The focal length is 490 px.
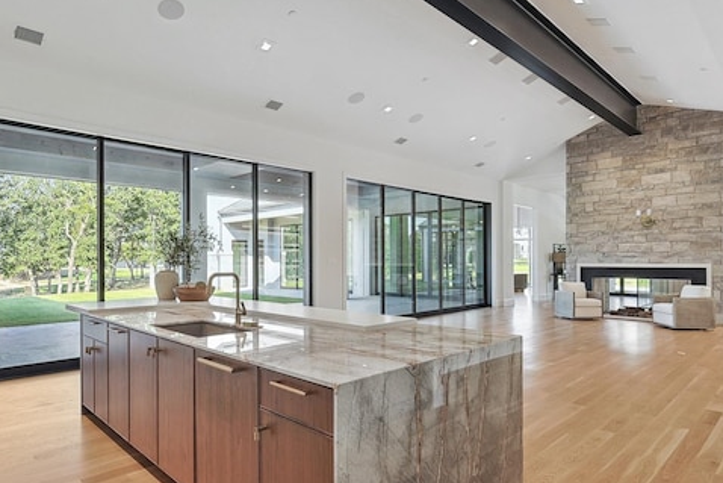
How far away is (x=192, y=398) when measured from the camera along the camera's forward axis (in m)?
2.17

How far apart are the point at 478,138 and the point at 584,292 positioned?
3.75 meters

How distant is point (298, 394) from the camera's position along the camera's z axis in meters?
1.60

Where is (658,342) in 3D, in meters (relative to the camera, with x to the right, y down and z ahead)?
(4.26, 1.48, 7.27)

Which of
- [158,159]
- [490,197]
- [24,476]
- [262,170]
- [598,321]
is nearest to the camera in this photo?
[24,476]

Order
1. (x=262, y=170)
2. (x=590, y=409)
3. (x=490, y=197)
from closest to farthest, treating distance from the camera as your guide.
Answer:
(x=590, y=409) → (x=262, y=170) → (x=490, y=197)

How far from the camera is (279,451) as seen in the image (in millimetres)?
1686

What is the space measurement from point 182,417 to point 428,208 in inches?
335

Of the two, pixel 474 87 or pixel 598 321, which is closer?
pixel 474 87

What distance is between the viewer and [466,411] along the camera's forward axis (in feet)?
6.65

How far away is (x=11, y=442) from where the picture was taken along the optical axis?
9.87ft

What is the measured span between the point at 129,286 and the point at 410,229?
5721 mm

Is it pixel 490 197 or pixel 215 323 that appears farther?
pixel 490 197

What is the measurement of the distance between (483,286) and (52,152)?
9.56 meters

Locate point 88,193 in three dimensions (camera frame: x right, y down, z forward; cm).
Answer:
(-312, -55, 535)

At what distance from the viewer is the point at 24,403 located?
3856mm

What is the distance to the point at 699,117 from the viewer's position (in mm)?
9697

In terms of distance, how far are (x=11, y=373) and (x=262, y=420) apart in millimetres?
4407

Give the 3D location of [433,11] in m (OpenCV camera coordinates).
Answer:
(0.75, -2.45, 5.39)

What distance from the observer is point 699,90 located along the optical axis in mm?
8367

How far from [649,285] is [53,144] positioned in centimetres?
1140

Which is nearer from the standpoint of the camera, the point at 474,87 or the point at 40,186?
the point at 40,186

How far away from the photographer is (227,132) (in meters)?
6.47
